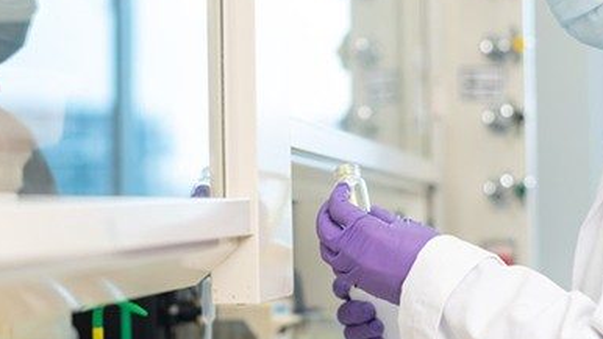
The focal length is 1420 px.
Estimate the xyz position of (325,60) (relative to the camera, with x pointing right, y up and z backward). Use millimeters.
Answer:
(42, 189, -2439)

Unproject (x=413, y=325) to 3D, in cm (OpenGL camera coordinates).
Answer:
(10, -15, -134)

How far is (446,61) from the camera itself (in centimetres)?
327

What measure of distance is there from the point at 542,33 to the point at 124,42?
7.04 feet

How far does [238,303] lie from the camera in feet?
3.92

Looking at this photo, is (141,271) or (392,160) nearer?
(141,271)

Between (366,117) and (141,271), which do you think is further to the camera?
(366,117)

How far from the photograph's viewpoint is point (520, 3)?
3227 millimetres

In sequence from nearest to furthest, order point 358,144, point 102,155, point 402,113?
point 102,155
point 358,144
point 402,113

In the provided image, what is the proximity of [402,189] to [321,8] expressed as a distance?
725 millimetres

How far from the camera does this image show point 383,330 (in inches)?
63.6

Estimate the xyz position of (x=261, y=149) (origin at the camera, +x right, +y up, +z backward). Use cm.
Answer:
(-3, 2, -119)

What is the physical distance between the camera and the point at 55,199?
2.57ft

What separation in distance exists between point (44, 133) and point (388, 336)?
596 millimetres

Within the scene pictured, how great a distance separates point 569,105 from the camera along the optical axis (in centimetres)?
342

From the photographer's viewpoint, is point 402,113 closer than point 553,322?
No

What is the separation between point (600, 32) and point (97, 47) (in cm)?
58

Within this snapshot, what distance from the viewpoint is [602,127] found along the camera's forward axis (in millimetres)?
3498

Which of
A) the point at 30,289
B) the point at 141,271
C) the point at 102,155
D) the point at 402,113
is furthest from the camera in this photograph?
the point at 402,113

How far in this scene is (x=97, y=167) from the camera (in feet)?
3.70

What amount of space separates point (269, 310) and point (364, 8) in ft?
2.06

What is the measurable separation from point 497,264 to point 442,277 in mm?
60

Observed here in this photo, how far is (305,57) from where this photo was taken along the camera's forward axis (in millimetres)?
2214
